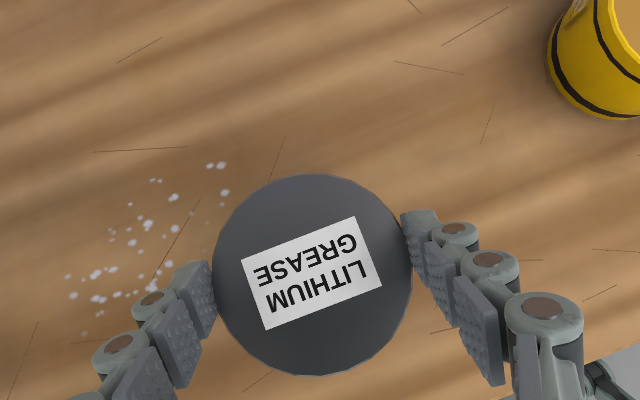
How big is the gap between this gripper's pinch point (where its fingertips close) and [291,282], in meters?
0.012

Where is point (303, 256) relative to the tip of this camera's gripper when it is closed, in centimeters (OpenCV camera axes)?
(-0.3, -0.6, 0.8)

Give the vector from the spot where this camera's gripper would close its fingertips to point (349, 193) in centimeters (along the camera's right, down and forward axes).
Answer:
(1.6, -3.2, 1.0)

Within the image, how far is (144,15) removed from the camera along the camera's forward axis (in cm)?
25.0

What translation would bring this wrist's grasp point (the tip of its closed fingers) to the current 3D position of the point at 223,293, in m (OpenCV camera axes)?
(-0.035, 0.009, 0.009)

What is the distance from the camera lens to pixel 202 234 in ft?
0.774

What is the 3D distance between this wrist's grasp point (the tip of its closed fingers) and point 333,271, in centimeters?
1.2

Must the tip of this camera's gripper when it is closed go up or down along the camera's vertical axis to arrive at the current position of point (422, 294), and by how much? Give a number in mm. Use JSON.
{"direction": "down", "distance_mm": 27}

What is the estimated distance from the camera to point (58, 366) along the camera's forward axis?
0.233 metres

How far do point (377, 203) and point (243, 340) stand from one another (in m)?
0.077

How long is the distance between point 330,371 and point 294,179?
0.078m

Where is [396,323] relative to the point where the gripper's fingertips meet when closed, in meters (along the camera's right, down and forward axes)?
(0.034, 0.020, 0.004)

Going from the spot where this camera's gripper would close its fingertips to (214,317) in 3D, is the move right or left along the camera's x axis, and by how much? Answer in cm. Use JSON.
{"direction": "left", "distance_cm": 3.8}

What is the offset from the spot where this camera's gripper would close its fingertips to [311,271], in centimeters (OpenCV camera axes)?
(0.1, 0.0, 0.8)

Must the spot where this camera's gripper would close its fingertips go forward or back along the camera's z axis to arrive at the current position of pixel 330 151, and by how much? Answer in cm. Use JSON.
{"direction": "forward", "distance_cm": 8.9}

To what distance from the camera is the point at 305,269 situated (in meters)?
0.155

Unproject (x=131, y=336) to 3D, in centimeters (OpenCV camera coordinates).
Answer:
(-5.5, 4.0, 11.1)

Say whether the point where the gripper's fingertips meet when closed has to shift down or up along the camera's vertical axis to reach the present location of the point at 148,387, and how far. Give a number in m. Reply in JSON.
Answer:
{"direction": "down", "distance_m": 0.019}

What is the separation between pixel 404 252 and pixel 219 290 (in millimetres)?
77

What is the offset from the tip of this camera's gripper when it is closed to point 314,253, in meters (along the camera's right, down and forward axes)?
(0.002, -0.007, 0.008)
